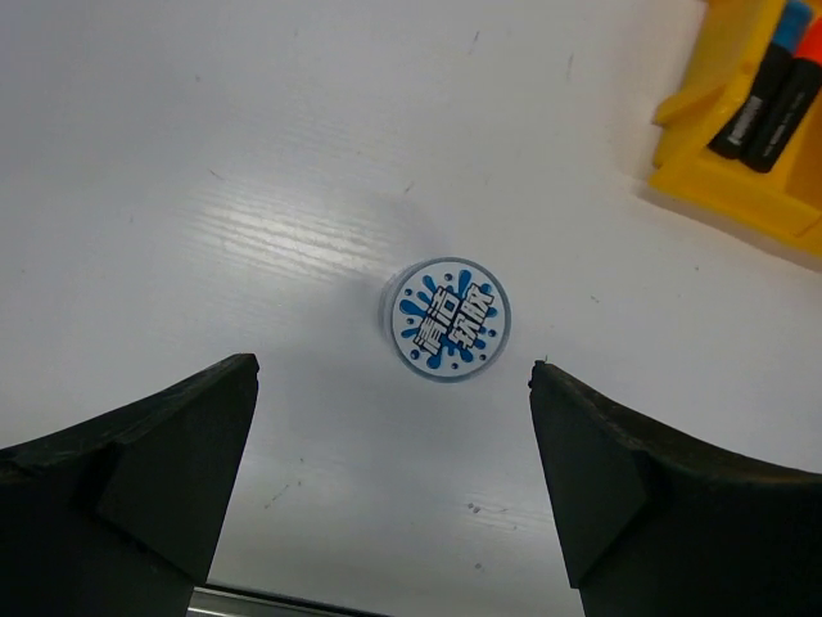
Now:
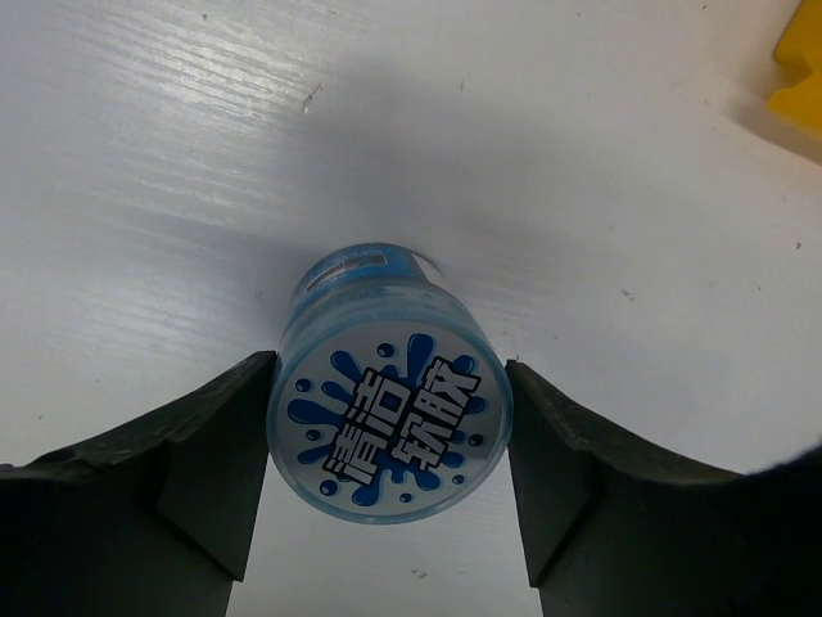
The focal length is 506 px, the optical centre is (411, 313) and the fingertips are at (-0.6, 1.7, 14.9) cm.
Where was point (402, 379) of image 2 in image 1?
[455, 293]
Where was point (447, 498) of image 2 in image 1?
[476, 369]
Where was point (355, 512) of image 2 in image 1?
[427, 372]
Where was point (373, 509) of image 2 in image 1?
[436, 371]
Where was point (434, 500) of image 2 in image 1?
[469, 370]
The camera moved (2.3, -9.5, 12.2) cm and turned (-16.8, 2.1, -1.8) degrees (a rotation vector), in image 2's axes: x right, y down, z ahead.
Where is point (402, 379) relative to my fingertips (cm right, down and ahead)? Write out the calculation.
In image 1: (455, 293)
Lens distortion: small
With the camera's turn undone = (455, 293) rotated by (16.8, -2.1, 1.8) degrees = (441, 140)
Parallax in y = 140 - 379 = -239 px
Pixels from centre = 140 - 313 = -173 px
Depth = (focal length × move down - pixels from centre × move ahead) / parallax = (506 × (-9.5) - (-173) × 12.2) / (-239) = (-4807 - (-2110.6)) / (-239) = -2696.4 / (-239) = 11.3 cm
Right of the camera = (x - centre x) × depth / focal length = (402 - 411) × 11.3 / 506 = -0.2 cm
Down from the camera = (y - centre y) × depth / focal length = (379 - 313) × 11.3 / 506 = 1.5 cm
From the fingertips = (right, down, depth) - fingertips = (-0.2, 1.5, 11.3) - (-0.6, 1.7, 14.9) = (0.4, -0.2, -3.6) cm
Would closing now pinch that exact spot? no
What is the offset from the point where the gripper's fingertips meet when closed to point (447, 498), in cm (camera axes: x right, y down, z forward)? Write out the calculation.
In image 1: (476, 369)
Lens distortion: small
With the camera's turn undone = (476, 369) rotated by (16.8, -2.1, 1.8) degrees = (458, 221)
Parallax in y = 221 - 498 = -277 px
Pixels from centre = 221 - 313 = -92 px
Depth = (focal length × move down - pixels from centre × move ahead) / parallax = (506 × (-9.5) - (-92) × 12.2) / (-277) = (-4807 - (-1122.4)) / (-277) = -3684.6 / (-277) = 13.3 cm
Right of the camera = (x - centre x) × depth / focal length = (447 - 411) × 13.3 / 506 = 0.9 cm
Down from the camera = (y - centre y) × depth / focal length = (498 - 313) × 13.3 / 506 = 4.9 cm
From the fingertips = (right, down, depth) - fingertips = (0.9, 4.9, 13.3) - (-0.6, 1.7, 14.9) = (1.5, 3.2, -1.6) cm
Would closing now pinch that exact spot? maybe
